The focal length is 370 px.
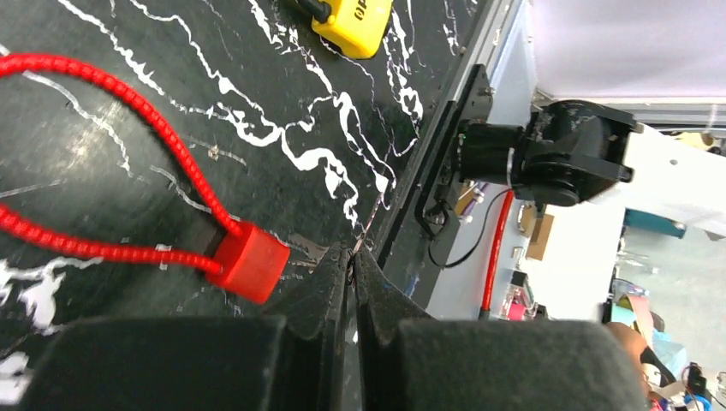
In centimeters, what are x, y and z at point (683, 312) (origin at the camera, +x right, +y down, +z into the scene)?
(184.1, 58.4, 205.5)

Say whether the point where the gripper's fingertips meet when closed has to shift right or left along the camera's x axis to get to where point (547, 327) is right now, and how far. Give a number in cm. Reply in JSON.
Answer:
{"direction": "right", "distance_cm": 2.0}

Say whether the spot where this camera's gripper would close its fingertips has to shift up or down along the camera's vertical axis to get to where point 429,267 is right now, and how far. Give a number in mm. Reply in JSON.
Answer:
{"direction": "down", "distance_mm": 47}

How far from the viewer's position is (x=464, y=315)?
0.547 metres

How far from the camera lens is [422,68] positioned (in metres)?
0.322

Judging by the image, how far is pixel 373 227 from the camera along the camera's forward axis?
0.998ft

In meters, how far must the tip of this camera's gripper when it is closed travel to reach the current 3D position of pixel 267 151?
0.085

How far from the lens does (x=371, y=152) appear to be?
28.3 centimetres

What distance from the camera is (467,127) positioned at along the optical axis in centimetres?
38.3

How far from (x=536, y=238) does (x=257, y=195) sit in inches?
86.30

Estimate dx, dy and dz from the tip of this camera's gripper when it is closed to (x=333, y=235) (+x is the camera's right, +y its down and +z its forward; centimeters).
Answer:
(-1.4, 0.1, 11.3)

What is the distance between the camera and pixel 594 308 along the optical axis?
2.011m

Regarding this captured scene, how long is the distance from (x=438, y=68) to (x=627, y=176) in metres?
0.182

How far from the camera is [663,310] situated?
2098 millimetres

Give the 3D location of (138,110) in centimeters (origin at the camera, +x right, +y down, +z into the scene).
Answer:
(-8.5, -3.9, 14.3)

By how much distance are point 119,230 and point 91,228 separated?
1.0cm

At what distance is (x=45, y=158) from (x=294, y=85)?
0.403ft

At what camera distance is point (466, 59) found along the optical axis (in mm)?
394

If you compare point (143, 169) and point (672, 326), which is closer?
point (143, 169)

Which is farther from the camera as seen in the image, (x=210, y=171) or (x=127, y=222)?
(x=210, y=171)

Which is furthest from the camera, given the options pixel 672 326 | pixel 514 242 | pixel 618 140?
pixel 672 326

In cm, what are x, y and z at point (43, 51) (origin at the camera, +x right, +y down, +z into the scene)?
(-10.3, -5.2, 12.0)

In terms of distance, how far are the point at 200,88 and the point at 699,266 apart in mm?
2825

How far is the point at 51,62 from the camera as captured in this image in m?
0.120

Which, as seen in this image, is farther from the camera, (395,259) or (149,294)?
(395,259)

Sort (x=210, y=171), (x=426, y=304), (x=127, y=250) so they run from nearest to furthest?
1. (x=127, y=250)
2. (x=210, y=171)
3. (x=426, y=304)

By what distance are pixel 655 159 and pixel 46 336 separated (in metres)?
0.384
